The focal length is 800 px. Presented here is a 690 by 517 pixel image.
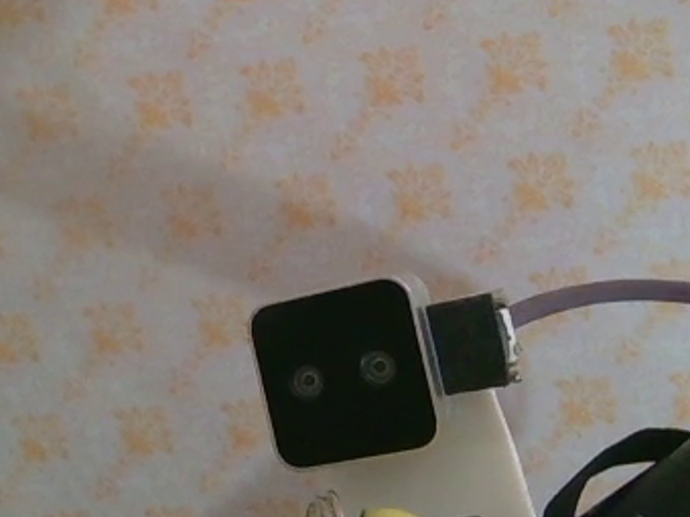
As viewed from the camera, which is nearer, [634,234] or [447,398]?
[447,398]

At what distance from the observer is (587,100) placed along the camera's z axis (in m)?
0.621

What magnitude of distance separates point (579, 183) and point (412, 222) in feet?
0.443

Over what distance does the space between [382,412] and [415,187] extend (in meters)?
0.465

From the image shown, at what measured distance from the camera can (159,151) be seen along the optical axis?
65.2cm

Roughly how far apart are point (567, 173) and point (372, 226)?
160mm

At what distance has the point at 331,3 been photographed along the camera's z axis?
2.040 feet

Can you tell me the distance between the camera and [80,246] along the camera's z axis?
0.671m

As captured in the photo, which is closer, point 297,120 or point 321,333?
point 321,333

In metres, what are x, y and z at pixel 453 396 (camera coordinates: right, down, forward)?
(0.027, 0.034, 0.197)

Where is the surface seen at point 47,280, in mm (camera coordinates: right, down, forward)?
(-254, 19, 678)

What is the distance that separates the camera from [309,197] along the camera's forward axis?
651 millimetres

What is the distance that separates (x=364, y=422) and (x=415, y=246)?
0.465 m

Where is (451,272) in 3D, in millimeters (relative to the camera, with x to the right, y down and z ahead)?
(87, 12, 654)

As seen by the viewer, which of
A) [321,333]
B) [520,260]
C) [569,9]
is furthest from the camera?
[520,260]

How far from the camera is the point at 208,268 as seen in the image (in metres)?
0.667

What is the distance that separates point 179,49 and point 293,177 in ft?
0.446

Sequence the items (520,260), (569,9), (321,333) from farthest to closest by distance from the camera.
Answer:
(520,260) → (569,9) → (321,333)

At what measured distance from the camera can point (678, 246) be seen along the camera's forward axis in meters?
0.637

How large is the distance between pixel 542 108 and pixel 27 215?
1.417ft

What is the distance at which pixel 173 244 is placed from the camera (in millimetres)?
665

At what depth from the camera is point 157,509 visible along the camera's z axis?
0.709 metres

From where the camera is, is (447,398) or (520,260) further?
(520,260)
